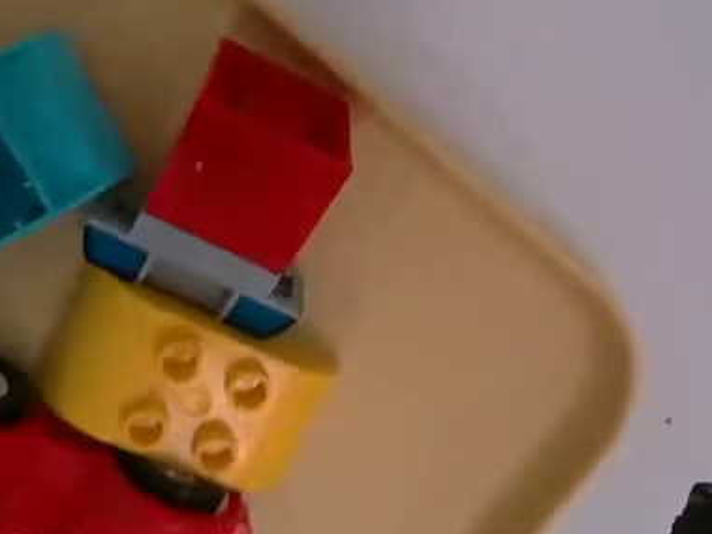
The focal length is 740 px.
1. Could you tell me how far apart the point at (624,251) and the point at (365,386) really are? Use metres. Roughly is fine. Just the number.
0.08
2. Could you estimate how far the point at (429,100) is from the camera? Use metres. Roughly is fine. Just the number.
0.18
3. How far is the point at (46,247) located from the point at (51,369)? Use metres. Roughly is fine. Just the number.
0.03
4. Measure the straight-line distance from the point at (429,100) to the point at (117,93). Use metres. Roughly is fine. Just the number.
0.07
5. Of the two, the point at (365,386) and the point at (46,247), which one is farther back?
point at (365,386)
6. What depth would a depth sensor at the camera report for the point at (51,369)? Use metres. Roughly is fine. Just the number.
0.16
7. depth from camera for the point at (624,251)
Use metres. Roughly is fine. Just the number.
0.20
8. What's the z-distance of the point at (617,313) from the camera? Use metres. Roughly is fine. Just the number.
0.20
